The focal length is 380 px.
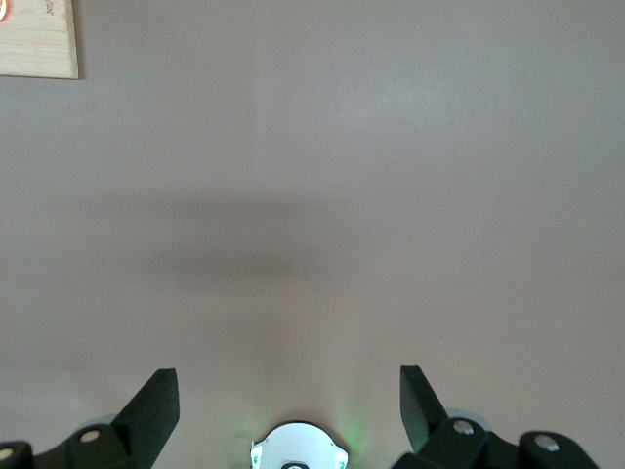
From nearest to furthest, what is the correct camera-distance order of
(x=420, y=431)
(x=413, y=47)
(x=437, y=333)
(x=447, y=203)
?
(x=420, y=431) < (x=413, y=47) < (x=447, y=203) < (x=437, y=333)

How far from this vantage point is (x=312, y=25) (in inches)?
22.12

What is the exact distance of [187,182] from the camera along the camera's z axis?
0.626m

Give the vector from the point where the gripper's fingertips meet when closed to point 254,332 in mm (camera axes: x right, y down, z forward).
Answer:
(-99, 116, 523)

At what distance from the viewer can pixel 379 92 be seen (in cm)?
58.0

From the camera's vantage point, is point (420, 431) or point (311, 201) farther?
point (311, 201)

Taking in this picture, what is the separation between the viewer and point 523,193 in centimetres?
60.7

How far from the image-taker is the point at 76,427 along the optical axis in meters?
0.755

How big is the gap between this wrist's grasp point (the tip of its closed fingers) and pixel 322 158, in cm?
48.1

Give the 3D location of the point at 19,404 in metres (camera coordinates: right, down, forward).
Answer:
(-0.589, 0.334, 0.747)

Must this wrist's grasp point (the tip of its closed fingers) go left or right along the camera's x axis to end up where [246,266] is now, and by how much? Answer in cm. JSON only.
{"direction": "left", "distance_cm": 10.8}

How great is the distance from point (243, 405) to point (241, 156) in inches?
18.41

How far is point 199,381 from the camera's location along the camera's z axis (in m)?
0.716

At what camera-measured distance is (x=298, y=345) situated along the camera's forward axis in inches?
27.11

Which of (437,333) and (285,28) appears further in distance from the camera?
(437,333)

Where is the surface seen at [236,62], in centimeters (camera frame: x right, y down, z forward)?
(-12.0, -26.8, 57.8)

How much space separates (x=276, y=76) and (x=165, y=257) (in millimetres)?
357

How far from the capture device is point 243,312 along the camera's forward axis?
678 mm

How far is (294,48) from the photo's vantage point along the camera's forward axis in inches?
22.45

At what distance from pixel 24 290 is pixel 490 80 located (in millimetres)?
874

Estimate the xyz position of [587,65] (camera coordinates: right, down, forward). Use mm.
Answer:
(407, -254, 559)

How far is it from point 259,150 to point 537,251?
49.1cm

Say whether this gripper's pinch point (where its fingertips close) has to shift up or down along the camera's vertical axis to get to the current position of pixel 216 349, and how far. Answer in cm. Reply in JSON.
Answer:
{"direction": "down", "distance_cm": 15.0}

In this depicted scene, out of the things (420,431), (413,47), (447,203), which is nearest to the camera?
(420,431)

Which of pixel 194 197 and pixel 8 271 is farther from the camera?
pixel 8 271

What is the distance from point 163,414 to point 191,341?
0.601 m

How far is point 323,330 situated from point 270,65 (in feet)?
1.480
